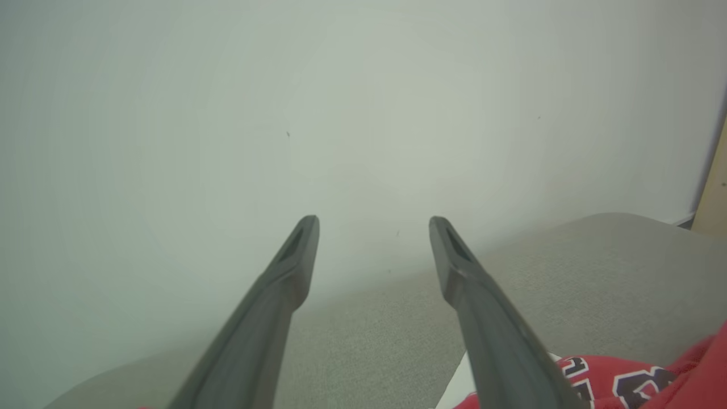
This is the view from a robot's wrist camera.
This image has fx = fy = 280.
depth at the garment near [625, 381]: 7.8 in
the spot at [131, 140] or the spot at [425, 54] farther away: the spot at [425, 54]
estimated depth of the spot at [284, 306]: 3.1 in
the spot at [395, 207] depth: 22.8 in
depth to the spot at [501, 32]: 21.1 in
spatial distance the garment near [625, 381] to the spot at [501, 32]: 24.0 in
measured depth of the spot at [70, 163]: 15.5 in
